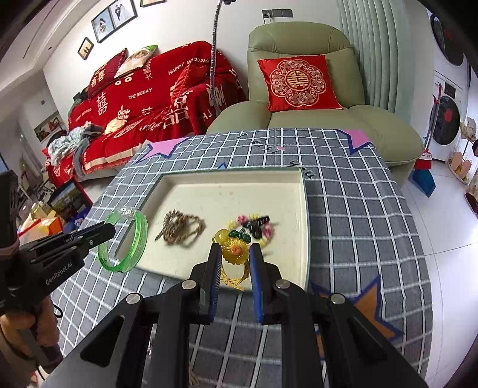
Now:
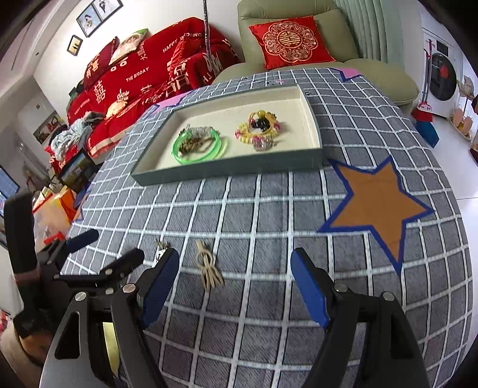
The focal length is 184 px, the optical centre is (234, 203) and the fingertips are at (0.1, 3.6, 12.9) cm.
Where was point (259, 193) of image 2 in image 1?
[237, 316]
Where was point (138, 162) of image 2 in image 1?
[121, 244]
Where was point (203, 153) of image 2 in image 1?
[187, 249]
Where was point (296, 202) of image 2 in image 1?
[270, 331]
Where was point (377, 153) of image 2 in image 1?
[365, 272]
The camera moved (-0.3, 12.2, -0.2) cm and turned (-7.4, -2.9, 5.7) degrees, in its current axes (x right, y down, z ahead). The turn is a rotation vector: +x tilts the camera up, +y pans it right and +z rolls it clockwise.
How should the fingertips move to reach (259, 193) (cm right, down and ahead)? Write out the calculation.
Same point in image 1: (237, 316)
Lens distortion: too large to triangulate
Depth ≈ 21.2 cm
Right of the camera = (x - centre x) · depth / focal length = (259 - 234) · 21.2 / 184 = 2.9 cm
Down from the camera = (y - centre y) · depth / focal length = (193 - 203) · 21.2 / 184 = -1.2 cm
Offset = (right, down, depth) - fingertips = (2.9, -1.2, 21.2) - (0.1, 3.6, 12.9) = (2.8, -4.8, 8.3) cm
If I closed now, would that point be between the fingertips? no
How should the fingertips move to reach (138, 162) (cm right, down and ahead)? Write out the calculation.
Same point in image 1: (121, 244)
Lens distortion: too large to triangulate
Depth ≈ 29.0 cm
Right of the camera ≈ -17.0 cm
Down from the camera ≈ -7.4 cm
Offset = (right, down, depth) - fingertips = (-17.0, -7.4, 29.0) - (0.1, 3.6, 12.9) = (-17.1, -11.0, 16.1) cm
If I closed now, would that point be between the fingertips? no
